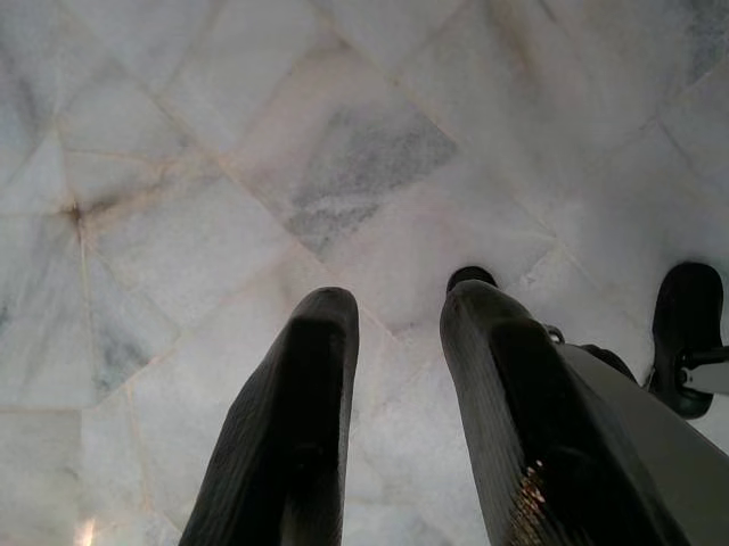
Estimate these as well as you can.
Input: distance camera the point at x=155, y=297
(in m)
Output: about 0.72 m
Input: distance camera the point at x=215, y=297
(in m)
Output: about 0.71 m
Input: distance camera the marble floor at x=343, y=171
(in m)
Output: about 0.66 m
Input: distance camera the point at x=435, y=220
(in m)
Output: about 0.65 m
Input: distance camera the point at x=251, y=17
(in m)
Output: about 0.68 m
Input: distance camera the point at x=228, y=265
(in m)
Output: about 0.70 m
